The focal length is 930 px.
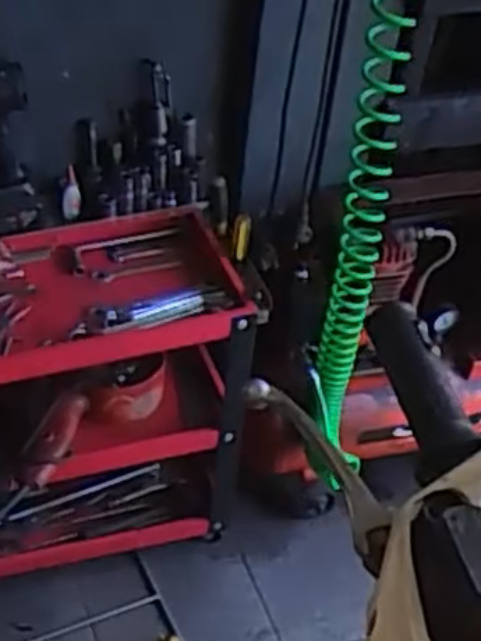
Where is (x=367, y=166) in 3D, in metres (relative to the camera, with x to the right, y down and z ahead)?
(0.174, -0.211, 1.352)

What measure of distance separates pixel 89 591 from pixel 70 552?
0.092 metres

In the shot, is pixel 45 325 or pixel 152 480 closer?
pixel 45 325

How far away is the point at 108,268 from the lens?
1.378 metres

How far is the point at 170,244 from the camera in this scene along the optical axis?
1418 millimetres

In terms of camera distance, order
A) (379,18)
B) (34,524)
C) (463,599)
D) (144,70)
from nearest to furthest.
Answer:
(463,599)
(379,18)
(144,70)
(34,524)

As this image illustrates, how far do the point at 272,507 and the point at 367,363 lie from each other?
0.317 m

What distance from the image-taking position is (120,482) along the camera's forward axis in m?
1.608

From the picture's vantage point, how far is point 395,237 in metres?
1.409

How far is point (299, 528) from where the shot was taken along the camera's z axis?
1644 mm

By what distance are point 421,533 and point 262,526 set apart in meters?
1.198

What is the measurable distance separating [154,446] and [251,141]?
57.4 cm

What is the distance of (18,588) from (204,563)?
1.072 ft

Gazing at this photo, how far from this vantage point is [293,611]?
1.534 m

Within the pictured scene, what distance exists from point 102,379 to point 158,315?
20.4 centimetres

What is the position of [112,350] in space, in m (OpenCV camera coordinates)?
(-0.171, 0.040, 1.228)

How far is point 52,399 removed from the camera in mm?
1387

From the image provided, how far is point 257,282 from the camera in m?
1.326

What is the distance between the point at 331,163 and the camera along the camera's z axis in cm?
143.7

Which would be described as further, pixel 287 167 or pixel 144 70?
pixel 287 167

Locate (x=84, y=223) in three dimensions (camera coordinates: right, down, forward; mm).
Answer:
(-233, -143, 1388)

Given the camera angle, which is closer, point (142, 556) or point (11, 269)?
point (11, 269)

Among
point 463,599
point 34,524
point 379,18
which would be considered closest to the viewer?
point 463,599
